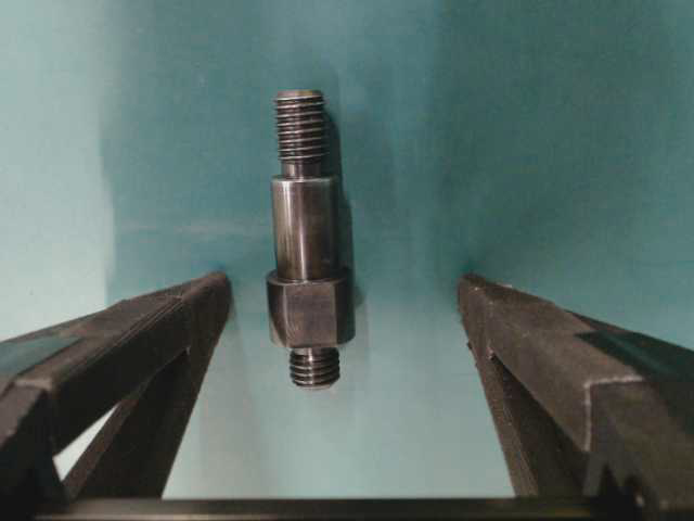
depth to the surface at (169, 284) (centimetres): 16
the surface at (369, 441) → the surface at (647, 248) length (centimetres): 8
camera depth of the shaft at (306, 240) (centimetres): 15
